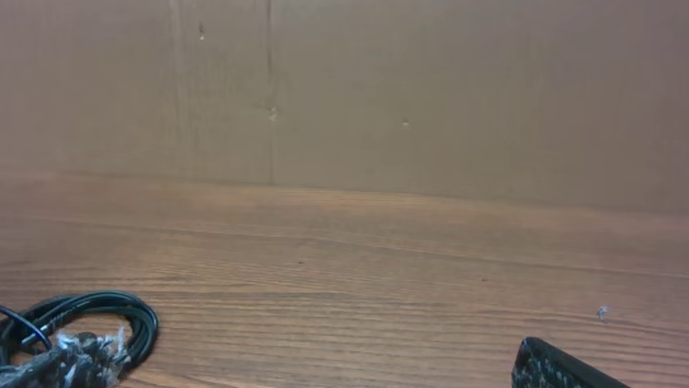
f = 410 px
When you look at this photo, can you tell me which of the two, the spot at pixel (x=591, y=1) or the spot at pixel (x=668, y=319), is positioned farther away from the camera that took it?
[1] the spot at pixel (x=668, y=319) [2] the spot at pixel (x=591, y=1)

[2] the spot at pixel (x=591, y=1)

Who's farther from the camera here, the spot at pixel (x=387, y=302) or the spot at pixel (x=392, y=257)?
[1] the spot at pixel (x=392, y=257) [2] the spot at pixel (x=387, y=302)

[1] the spot at pixel (x=392, y=257)

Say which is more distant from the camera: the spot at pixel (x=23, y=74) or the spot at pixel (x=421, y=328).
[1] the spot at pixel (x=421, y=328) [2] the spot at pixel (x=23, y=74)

[2] the spot at pixel (x=23, y=74)

